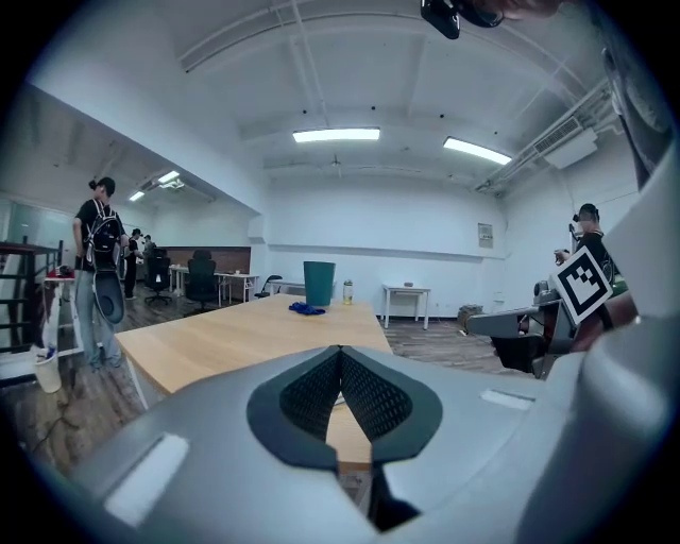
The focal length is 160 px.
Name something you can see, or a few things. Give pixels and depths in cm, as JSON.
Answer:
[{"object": "table", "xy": [244, 336], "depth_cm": 45.6}]

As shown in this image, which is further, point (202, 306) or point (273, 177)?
point (273, 177)

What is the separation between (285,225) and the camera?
11.108 feet

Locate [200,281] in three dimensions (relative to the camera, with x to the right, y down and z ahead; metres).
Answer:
(-2.374, 0.226, 2.221)

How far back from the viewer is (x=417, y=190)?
10.296 feet

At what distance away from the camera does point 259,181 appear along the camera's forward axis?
116.90 inches

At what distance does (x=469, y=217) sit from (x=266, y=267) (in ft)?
15.74

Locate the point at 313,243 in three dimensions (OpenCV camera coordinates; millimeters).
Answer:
(-538, -509, 3327)

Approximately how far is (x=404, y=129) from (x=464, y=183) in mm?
2118

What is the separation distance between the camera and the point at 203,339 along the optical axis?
1.214 ft

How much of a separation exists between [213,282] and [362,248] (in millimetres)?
2931

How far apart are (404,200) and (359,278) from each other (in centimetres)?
195.5

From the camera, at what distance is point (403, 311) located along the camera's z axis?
10.212 ft

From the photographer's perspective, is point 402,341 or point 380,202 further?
point 380,202

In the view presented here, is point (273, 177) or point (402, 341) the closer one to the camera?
point (402, 341)

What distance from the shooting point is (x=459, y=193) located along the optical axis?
9.994ft

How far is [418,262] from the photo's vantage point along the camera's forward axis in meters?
3.15

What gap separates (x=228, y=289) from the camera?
342.4cm
